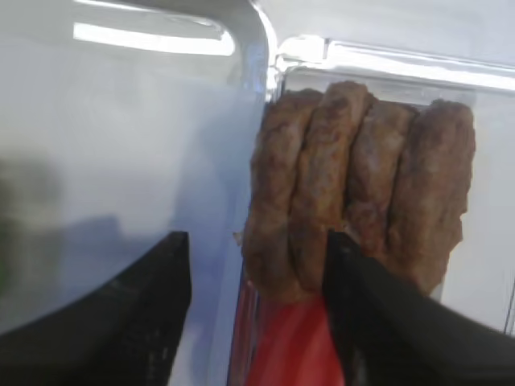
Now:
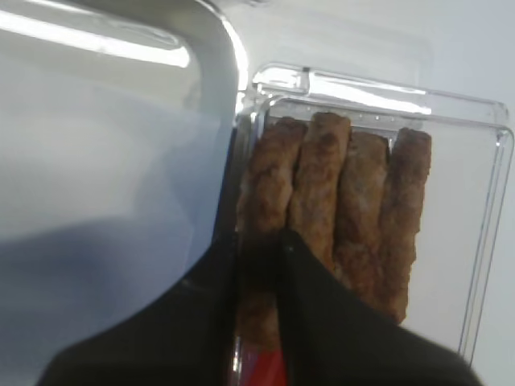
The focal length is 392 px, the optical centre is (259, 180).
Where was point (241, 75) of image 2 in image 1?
[270, 52]
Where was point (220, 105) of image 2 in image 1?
[256, 82]
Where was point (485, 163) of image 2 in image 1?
out of view
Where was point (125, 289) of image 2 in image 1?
hidden
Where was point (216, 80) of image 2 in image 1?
[252, 59]
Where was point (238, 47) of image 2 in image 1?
[268, 26]
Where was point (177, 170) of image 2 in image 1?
[218, 140]
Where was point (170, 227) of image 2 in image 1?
[213, 191]
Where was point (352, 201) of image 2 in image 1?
[361, 162]
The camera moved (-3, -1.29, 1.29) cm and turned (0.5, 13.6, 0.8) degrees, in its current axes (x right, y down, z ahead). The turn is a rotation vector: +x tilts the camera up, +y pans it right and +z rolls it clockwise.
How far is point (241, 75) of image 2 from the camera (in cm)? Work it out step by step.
Same point in image 1: (270, 52)
Lens distortion: small
Corrected for the turn = (270, 52) rotated by (-0.5, -13.6, -0.8) degrees = (174, 53)
Parallax in x = 174 - 241 = -67 px
Pixels from centre = 174 - 259 = -85 px
Depth = (focal length · move right - pixels from centre · move ahead) / parallax = (392 · (-3) - (-85) · 1.29) / (-67) = (-1176 - (-109.65)) / (-67) = -1066.35 / (-67) = 15.9 cm
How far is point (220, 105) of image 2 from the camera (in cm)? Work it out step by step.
Same point in image 1: (256, 82)
Lens distortion: small
Corrected for the turn = (256, 82) rotated by (-0.5, -13.6, -0.8) degrees = (160, 83)
Parallax in x = 160 - 220 = -60 px
Pixels from centre = 160 - 259 = -99 px
Depth = (focal length · move right - pixels from centre · move ahead) / parallax = (392 · (-3) - (-99) · 1.29) / (-60) = (-1176 - (-127.71)) / (-60) = -1048.29 / (-60) = 17.5 cm
